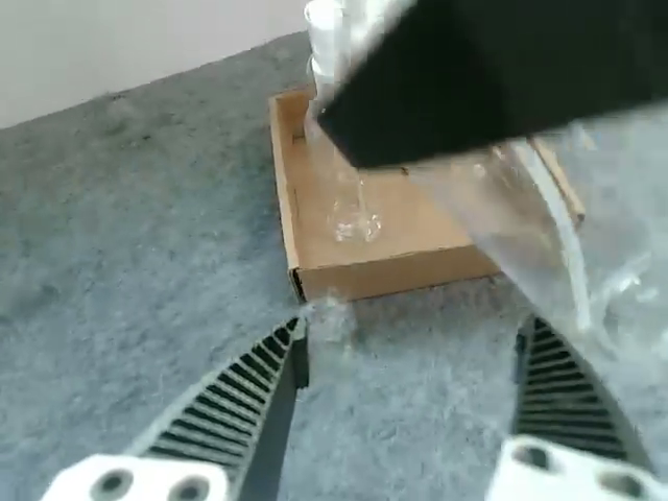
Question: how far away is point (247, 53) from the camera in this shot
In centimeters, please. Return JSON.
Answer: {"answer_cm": 43}

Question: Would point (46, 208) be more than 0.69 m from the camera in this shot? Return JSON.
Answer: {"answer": false}

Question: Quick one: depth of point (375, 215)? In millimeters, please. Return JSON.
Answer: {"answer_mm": 304}

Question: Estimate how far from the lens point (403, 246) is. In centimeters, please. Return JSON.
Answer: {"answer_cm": 29}

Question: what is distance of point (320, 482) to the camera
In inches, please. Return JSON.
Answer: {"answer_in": 9}

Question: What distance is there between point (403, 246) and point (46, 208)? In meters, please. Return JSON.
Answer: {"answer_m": 0.26}

